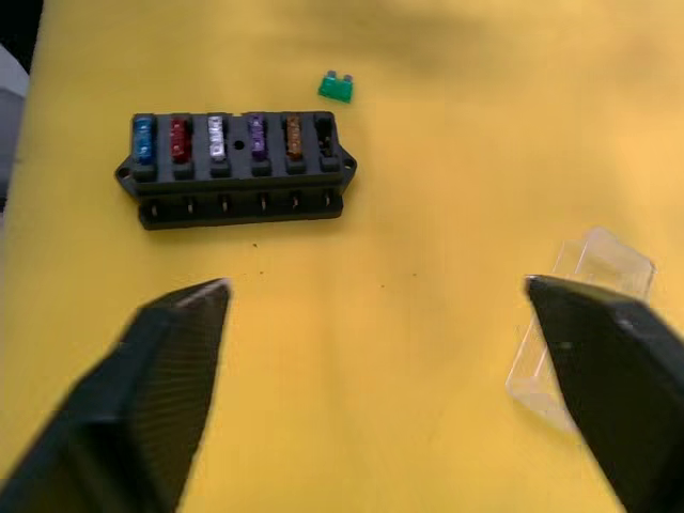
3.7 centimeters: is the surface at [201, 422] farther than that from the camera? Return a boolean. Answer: True
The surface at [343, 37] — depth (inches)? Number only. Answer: 9.5
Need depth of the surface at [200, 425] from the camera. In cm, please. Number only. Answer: 8.0
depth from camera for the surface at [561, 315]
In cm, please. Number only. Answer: 8.7
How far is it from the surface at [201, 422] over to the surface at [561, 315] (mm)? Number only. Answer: 76
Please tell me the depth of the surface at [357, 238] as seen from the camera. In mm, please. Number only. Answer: 198
